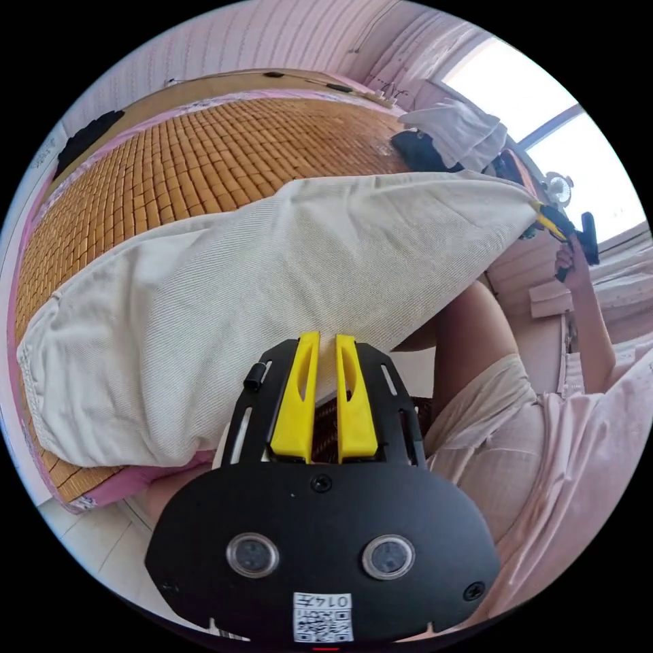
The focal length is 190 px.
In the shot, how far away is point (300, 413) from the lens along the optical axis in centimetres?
7.3

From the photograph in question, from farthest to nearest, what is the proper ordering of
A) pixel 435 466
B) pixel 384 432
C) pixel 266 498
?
pixel 435 466 > pixel 384 432 > pixel 266 498

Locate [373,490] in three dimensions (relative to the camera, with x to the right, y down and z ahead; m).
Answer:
(0.012, 0.045, 0.044)

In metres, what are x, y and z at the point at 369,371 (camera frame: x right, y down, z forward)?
(0.019, 0.019, 0.093)

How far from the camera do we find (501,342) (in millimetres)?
340

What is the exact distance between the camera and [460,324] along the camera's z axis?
0.433 meters

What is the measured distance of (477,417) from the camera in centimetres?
28.5

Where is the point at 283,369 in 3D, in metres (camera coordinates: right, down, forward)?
(-0.023, 0.018, 0.091)

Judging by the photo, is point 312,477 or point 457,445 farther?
point 457,445

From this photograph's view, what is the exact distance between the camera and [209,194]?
0.283 meters

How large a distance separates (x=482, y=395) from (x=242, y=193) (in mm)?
642

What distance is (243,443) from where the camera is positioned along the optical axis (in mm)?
60

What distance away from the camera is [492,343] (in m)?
0.348

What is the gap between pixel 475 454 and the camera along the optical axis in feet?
0.733

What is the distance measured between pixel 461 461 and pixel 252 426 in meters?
0.345

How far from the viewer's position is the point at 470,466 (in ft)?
0.697

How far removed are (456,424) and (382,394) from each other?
14.45 inches

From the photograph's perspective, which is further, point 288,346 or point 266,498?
point 288,346

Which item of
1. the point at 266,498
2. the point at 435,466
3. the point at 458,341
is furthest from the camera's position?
the point at 458,341

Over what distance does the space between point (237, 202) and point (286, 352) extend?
368 mm

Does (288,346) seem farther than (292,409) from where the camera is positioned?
Yes

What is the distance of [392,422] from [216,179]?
519mm

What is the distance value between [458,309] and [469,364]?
6.59 inches
